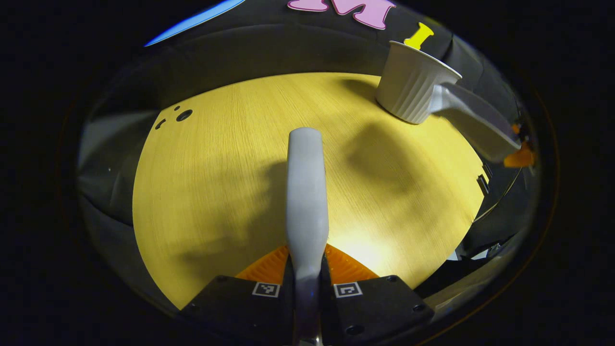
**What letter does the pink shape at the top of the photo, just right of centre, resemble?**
The letter M

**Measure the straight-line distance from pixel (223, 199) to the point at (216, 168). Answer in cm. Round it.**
~6 centimetres

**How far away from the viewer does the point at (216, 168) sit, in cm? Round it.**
~22 centimetres

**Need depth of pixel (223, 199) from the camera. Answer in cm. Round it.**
~20 centimetres

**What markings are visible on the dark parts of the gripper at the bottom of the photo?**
There are small square black-and-white markers on them.

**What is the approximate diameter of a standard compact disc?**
About 12 centimetres

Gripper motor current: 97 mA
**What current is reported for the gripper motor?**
The gripper motor current is reported as 97 mA.

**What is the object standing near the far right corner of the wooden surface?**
A light grey ribbed cup

